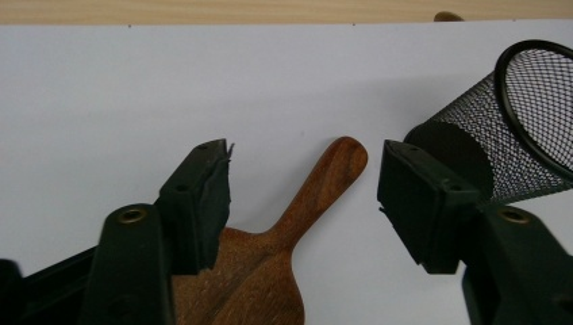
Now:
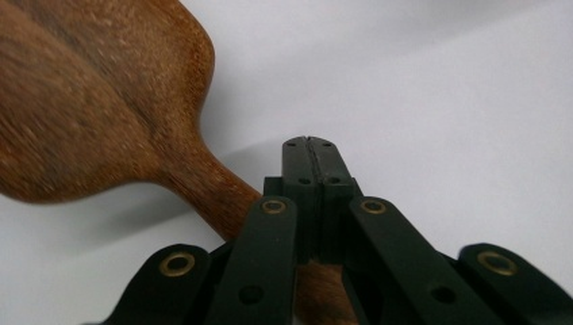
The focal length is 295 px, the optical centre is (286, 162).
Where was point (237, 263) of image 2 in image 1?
on the gripper
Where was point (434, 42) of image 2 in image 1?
[446, 282]
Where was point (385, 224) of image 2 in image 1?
on the gripper
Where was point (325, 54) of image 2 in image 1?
[369, 285]
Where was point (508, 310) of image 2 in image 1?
on the gripper
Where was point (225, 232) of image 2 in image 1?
on the gripper
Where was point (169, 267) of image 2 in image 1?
on the gripper
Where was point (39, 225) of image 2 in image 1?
out of view
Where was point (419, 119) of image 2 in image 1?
out of view
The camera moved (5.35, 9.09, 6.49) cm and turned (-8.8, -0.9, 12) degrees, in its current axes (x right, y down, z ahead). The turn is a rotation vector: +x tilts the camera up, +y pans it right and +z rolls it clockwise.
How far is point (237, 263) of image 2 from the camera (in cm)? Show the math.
Match in image 1: it moves with the camera, so can't triangulate
Depth ≈ 5.5 cm
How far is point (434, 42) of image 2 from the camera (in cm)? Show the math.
Match in image 1: (446, 282)
Lens distortion: small
Without the rotation = (446, 282) rotated by (8.8, 0.9, -12) degrees = (462, 199)
Parallax in y = 199 - 42 = 157 px
Pixels from centre = 199 - 162 = 37 px
Depth = (focal length * move down - pixels from centre * move ahead) / parallax = (295 * 9.09 - 37 * 6.49) / 157 = (2681.55 - 240.13) / 157 = 2441.42 / 157 = 15.6 cm
